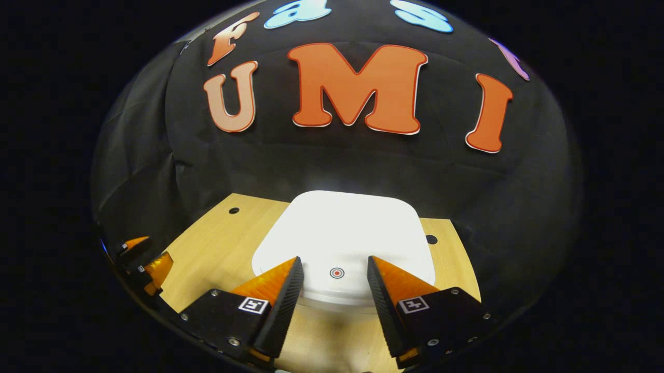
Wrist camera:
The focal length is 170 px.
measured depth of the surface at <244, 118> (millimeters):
466
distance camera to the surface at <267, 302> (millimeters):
65
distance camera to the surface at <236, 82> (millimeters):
365
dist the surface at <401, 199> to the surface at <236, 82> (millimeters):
745
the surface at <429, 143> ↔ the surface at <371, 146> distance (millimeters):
164
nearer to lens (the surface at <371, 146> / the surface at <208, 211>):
surface at <371, 146>
